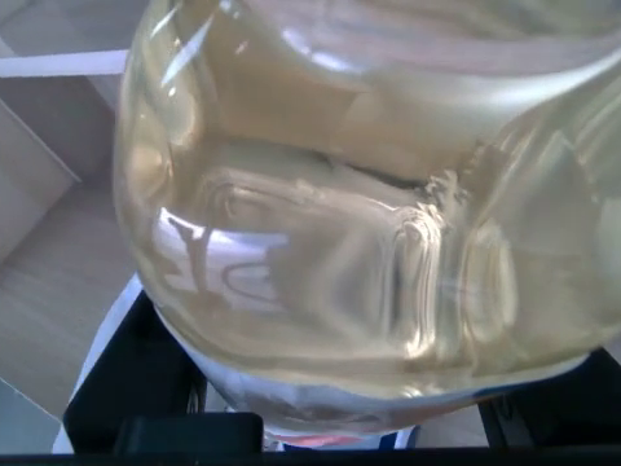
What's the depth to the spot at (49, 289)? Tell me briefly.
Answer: Looks like 0.604 m.
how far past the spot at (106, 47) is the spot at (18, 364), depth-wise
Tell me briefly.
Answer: Something like 0.153 m.
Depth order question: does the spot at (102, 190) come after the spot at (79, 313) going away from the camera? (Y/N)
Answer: Y.
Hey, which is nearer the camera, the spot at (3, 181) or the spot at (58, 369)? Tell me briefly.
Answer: The spot at (58, 369), I think.
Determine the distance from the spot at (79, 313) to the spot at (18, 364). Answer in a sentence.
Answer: My estimate is 0.096 m.
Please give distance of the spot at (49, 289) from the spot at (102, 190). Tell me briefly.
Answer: About 0.201 m, straight-line.
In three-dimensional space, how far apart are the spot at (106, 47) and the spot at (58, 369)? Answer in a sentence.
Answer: My estimate is 0.381 m.
